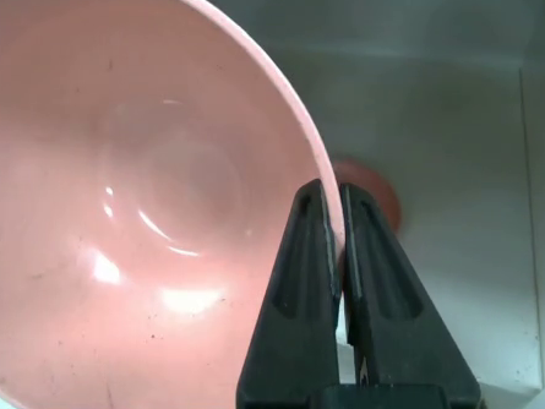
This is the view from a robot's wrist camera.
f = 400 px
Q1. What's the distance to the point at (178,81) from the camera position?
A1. about 6.1in

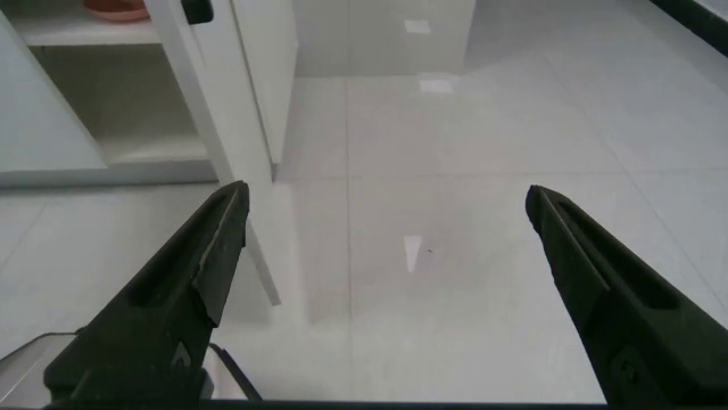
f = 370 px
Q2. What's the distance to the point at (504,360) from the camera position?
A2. about 27.4in

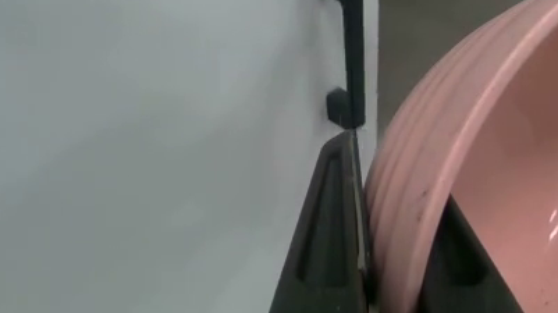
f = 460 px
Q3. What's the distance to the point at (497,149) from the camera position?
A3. about 5.5in

